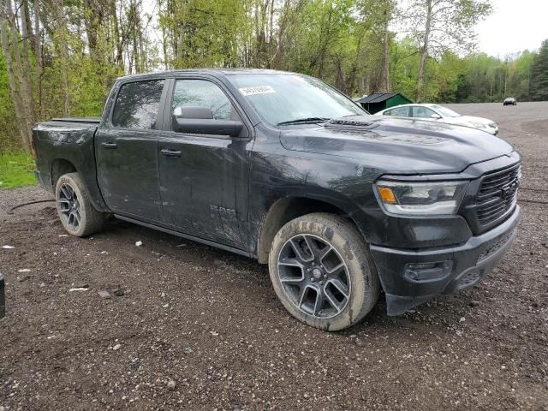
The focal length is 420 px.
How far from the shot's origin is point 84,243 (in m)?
4.98

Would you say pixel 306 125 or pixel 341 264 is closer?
pixel 341 264

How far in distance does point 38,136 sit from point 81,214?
1.32 meters

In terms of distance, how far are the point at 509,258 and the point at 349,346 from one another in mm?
2366

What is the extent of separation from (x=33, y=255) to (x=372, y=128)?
3836 millimetres

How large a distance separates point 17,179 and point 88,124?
19.2 feet

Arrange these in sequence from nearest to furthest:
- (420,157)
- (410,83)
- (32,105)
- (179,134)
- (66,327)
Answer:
1. (420,157)
2. (66,327)
3. (179,134)
4. (32,105)
5. (410,83)

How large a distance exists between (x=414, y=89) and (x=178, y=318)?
37.0 metres

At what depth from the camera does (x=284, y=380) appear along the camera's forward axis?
2465mm

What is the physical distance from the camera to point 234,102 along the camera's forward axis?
3361 mm

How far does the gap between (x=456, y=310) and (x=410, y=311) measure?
349 mm

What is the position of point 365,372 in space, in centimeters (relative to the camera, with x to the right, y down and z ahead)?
(55, 101, 254)

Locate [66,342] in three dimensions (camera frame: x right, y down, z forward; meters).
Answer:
(-1.43, 0.94, 2.89)

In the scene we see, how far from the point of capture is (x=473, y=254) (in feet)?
8.44

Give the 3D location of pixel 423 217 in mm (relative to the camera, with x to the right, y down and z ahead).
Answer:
(874, 68, 2451)

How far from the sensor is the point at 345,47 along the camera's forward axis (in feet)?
90.9

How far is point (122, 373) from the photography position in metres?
2.54

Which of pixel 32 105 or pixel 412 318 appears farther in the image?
pixel 32 105

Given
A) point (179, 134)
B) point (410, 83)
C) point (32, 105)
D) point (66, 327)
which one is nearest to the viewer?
point (66, 327)

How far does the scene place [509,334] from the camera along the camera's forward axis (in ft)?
9.49

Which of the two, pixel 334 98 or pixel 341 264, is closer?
pixel 341 264

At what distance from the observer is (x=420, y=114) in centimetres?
1527

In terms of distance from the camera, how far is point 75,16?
37.1ft
